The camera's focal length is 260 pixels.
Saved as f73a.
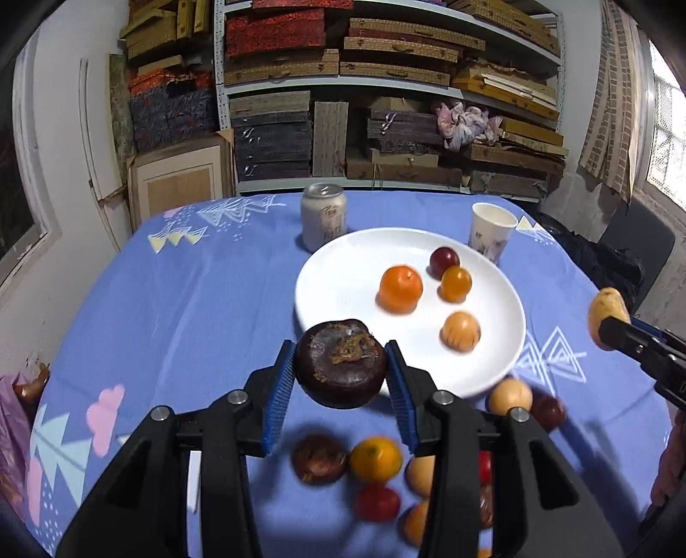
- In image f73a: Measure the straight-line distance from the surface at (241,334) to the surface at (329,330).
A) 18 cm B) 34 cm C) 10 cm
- A
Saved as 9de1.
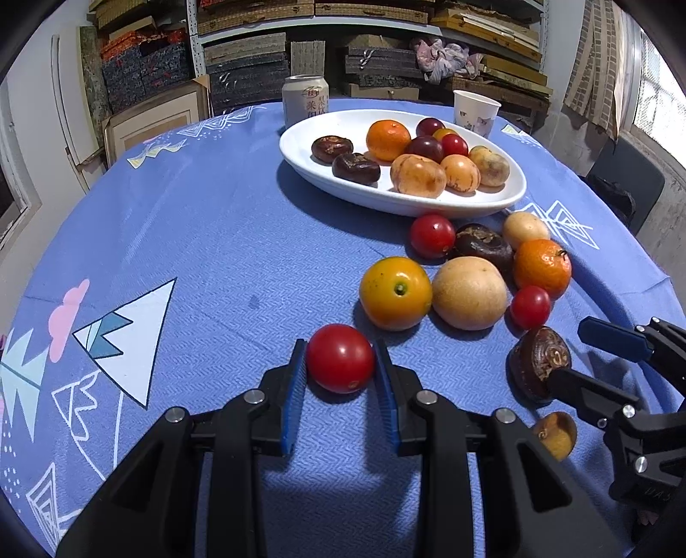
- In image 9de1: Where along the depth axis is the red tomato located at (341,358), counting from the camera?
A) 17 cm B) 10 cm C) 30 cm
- B
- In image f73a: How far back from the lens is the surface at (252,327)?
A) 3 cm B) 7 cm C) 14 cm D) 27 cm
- D
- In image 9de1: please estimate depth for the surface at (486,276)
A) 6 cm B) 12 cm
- B
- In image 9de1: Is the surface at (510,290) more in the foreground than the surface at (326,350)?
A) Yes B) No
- B
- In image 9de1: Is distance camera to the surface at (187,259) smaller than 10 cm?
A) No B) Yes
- A
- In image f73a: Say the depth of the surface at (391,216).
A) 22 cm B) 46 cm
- B
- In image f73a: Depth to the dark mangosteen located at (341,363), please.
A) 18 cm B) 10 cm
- B
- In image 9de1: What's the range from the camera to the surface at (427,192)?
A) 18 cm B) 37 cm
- A
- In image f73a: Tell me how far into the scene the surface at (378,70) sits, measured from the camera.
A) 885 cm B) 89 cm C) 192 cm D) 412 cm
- B
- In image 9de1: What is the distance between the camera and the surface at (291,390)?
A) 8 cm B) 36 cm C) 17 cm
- A
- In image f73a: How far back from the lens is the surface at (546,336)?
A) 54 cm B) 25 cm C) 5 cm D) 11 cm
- B
